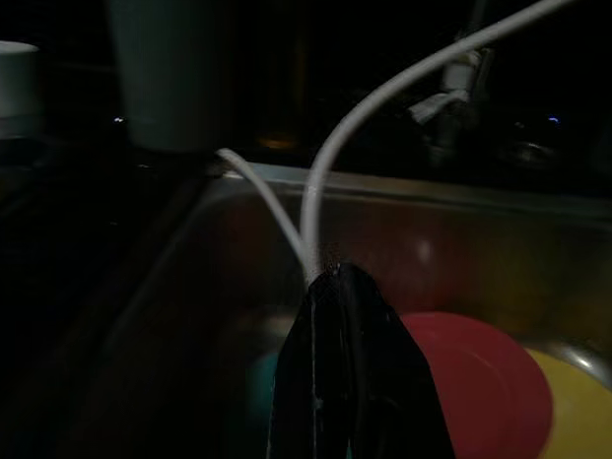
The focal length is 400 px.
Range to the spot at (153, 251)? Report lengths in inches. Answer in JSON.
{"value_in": 11.8}
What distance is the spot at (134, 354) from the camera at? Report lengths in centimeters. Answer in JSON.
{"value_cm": 26.3}
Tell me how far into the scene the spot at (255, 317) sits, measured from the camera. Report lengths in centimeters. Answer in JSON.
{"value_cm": 48.5}
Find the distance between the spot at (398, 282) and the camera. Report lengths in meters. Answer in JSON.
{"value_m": 0.477}
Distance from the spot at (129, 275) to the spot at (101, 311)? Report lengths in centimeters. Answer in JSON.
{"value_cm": 3.8}
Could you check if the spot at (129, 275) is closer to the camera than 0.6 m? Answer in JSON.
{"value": true}
